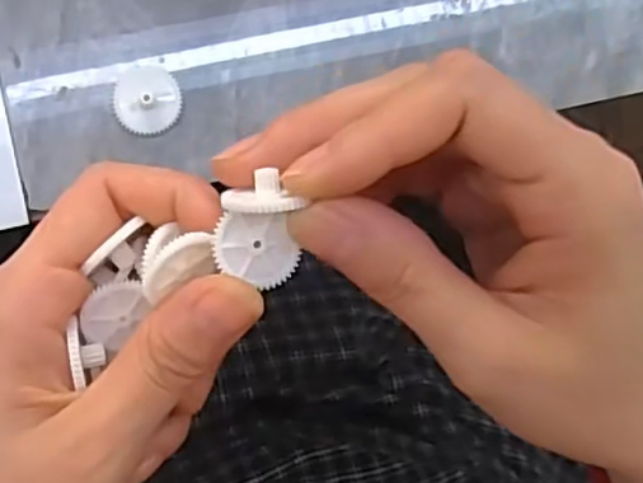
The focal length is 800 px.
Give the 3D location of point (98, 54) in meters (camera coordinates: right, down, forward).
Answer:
(-0.070, -0.059, 0.245)

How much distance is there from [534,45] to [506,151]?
0.105 metres

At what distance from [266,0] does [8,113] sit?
0.295ft

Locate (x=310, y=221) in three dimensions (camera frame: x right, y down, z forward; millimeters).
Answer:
(-3, -5, 190)

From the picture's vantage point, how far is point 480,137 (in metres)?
0.182

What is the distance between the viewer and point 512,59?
271mm

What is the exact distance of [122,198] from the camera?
0.673ft

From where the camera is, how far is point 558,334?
0.656 ft

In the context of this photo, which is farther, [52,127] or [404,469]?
[404,469]

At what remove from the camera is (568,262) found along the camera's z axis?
7.59 inches

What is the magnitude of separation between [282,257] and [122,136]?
8.0cm

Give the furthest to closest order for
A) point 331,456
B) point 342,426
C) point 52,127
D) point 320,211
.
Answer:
point 342,426 > point 331,456 > point 52,127 > point 320,211

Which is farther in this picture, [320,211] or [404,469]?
[404,469]

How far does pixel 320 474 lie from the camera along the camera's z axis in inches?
13.54

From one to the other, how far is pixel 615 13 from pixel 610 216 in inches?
4.64

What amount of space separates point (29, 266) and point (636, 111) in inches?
41.66

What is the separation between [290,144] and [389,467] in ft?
0.669

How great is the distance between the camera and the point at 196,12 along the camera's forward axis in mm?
250

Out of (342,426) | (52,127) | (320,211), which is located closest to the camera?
(320,211)

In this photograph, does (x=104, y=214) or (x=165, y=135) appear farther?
(x=165, y=135)

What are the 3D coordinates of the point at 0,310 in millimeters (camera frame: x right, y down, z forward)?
(-80, 17, 193)

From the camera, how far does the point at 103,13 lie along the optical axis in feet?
0.801

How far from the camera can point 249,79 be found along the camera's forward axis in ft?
0.833
